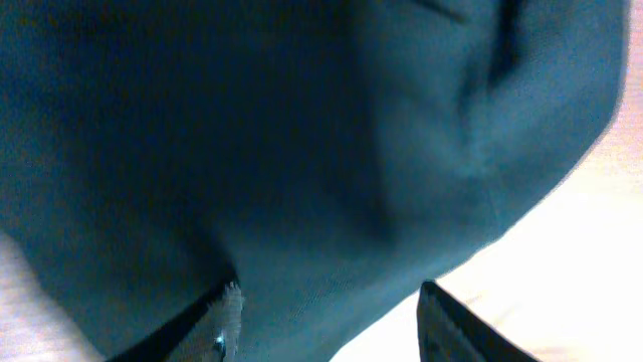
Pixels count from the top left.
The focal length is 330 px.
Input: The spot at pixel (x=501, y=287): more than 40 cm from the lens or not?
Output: nope
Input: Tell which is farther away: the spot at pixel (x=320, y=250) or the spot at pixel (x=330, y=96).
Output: the spot at pixel (x=320, y=250)
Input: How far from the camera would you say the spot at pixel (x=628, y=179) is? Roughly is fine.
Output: 22 cm
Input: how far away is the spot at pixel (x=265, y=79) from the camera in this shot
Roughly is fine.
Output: 13 cm
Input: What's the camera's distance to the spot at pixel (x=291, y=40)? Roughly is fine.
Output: 13 cm
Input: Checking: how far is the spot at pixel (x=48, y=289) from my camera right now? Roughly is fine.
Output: 13 cm
